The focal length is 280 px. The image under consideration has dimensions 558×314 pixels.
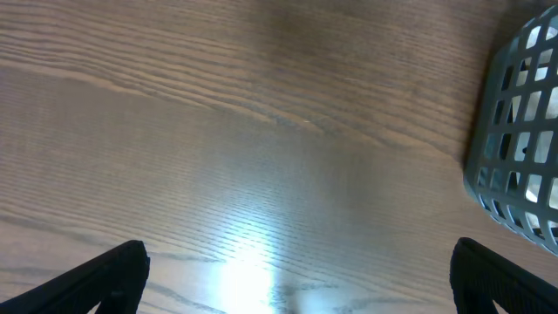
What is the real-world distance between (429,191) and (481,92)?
0.443 ft

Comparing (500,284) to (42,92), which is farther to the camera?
(42,92)

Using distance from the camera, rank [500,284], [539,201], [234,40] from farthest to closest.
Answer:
[234,40] > [539,201] > [500,284]

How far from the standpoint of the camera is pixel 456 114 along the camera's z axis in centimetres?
34.3

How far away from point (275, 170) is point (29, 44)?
338 mm

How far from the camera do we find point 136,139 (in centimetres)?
34.7

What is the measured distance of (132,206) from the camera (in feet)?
1.16

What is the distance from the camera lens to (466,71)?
0.34 meters

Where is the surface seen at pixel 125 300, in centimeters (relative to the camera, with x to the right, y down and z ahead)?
(-4.8, 4.4, 8.6)

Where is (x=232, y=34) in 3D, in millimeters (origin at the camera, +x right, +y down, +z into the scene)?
(-58, -148, 340)

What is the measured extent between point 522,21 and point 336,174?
0.29 meters

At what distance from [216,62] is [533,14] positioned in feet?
1.26

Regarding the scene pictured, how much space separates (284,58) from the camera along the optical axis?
34.1 centimetres

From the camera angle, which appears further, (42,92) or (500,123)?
(42,92)

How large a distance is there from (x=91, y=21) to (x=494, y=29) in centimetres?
48.7

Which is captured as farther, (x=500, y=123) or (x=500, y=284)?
(x=500, y=123)

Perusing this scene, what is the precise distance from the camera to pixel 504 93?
0.948 ft

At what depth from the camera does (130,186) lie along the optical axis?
1.152 ft

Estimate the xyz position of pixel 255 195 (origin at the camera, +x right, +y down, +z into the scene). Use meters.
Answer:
(-0.032, 0.047, 0.351)

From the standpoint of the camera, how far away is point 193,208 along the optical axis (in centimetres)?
35.2

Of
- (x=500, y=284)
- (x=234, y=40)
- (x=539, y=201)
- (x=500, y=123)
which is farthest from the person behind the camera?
(x=234, y=40)

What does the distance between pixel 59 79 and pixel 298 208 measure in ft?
1.09

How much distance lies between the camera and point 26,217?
1.164 ft
